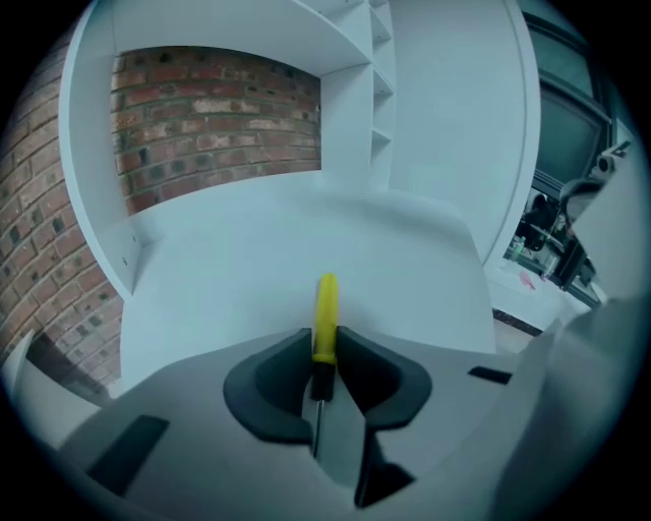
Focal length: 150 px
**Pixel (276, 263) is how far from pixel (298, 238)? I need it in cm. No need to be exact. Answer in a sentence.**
Pixel (298, 238) and pixel (276, 263) are 7 centimeters apart.

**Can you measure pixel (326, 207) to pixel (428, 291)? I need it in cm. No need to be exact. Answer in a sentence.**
The Euclidean distance from pixel (326, 207) to pixel (428, 291) measures 31 centimeters.

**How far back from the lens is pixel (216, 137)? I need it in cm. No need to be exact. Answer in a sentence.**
From the lens, pixel (216, 137) is about 33 centimeters away.

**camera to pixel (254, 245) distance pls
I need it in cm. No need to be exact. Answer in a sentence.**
From where the picture was taken, pixel (254, 245) is about 22 centimeters away.

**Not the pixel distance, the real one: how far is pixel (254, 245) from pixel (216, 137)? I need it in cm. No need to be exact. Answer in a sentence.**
The vector from pixel (254, 245) to pixel (216, 137) has a length of 42 centimeters.

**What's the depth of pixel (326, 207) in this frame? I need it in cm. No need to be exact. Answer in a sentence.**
Pixel (326, 207) sits 39 centimeters from the camera.

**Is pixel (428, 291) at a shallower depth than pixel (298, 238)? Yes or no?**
yes

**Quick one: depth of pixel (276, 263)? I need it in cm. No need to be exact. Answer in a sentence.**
The distance between the lens and pixel (276, 263) is 18 centimeters.

